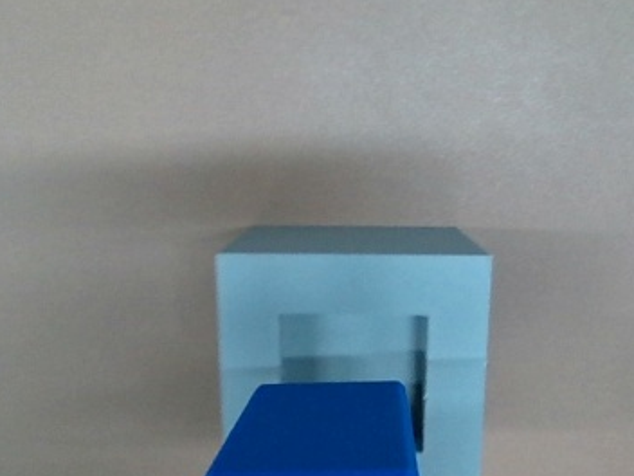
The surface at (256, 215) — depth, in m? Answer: 0.311
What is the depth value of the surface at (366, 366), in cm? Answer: 24.1
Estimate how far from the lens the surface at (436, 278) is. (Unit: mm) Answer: 231
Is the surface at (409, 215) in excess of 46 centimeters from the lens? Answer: No.
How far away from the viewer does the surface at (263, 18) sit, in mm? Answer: 302
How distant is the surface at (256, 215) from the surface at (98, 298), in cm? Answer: 8.2
